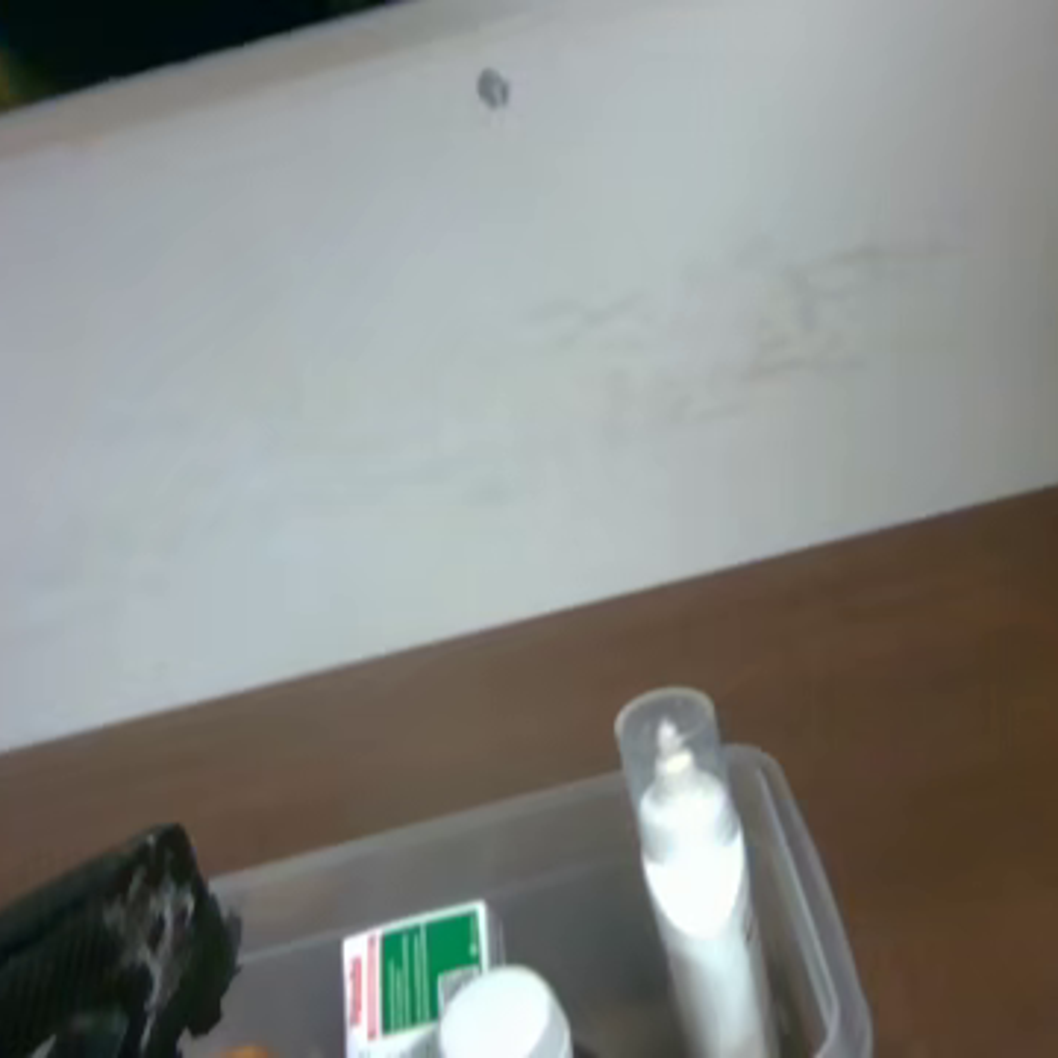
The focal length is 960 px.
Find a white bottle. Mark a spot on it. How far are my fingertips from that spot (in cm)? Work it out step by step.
Where the fingertips would meet: at (656, 875), depth ≈ 9.5 cm
White bottle: at (662, 724), depth ≈ 28.3 cm
Ahead = object depth − fingertip depth = 28.3 − 9.5 = 18.8 cm
Right of the fingertips ≈ 0.1 cm
Down from the fingertips ≈ 2.4 cm
Straight-line distance = √(ahead² + right² + down²) = √(18.8² + 0.1² + 2.4²) = 19.0 cm
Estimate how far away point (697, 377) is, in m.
0.619
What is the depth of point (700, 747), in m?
0.282
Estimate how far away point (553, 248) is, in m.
0.580
